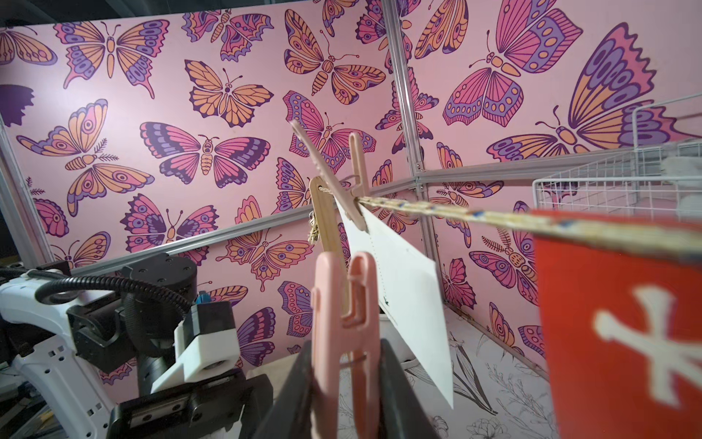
(1) Where in the image do you see a pink clothespin, and how far from the camera (in mm)?
Solution: <344, 326>, 79 mm
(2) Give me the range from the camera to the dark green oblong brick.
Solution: I don't see a dark green oblong brick.
